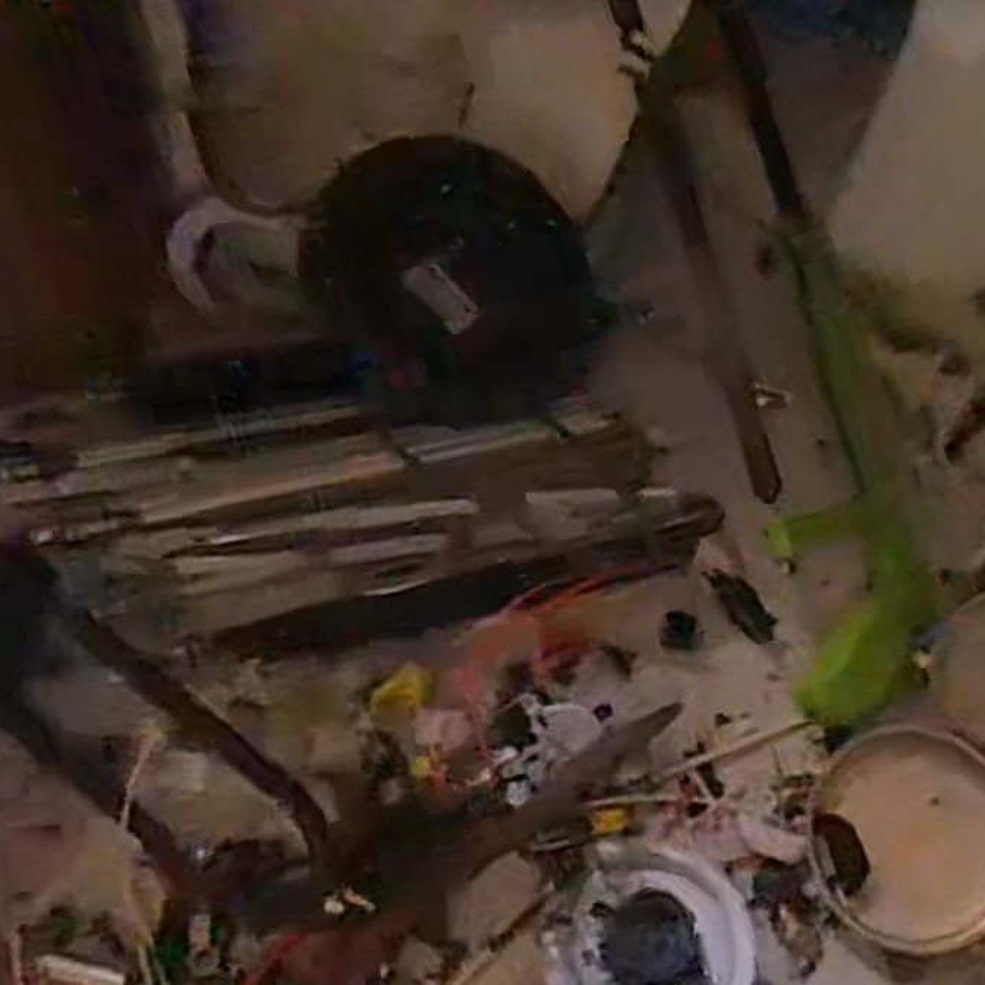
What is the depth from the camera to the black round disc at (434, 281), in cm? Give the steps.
Opposite edges: (297, 275), (594, 275)
True size parallel to the image plane ≈ 17.5 cm
Apparent size = 594 - 297 = 297 px
Focal length ≈ 1060 px
Depth = focal length * true size / apparent size = 1060 * 17.5 / 297 = 62.5 cm
